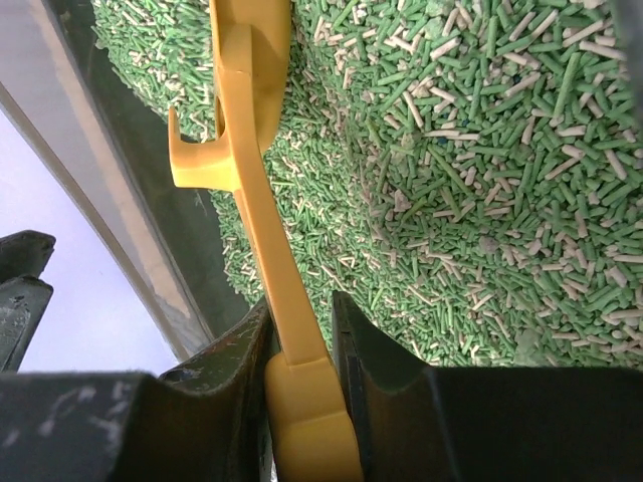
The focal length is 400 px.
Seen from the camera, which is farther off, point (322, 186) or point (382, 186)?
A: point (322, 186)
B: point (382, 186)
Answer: A
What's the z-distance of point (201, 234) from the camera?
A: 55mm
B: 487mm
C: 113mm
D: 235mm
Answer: D
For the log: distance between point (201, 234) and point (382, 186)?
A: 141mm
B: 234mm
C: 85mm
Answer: A
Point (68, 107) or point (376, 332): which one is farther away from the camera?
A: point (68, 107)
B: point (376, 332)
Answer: A
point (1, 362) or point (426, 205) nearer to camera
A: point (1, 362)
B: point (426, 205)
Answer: B
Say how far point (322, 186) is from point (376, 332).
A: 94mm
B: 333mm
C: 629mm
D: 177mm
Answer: A
